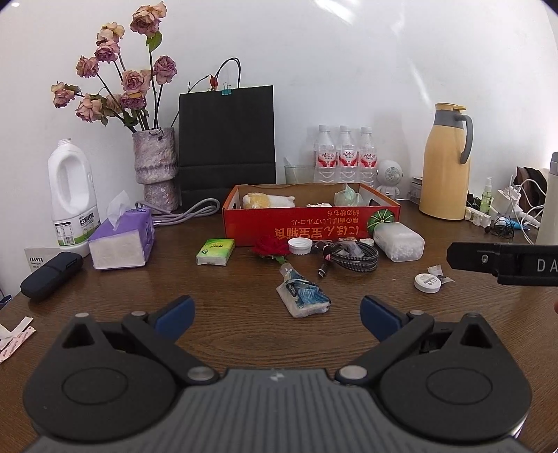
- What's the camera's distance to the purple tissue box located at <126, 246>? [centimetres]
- around 36.8 cm
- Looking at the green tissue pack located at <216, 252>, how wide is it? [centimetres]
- around 5.2 cm
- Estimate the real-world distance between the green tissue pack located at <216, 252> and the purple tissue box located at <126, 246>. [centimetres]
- around 14.9 cm
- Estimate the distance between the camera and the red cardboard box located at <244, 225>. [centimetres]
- around 44.4 cm
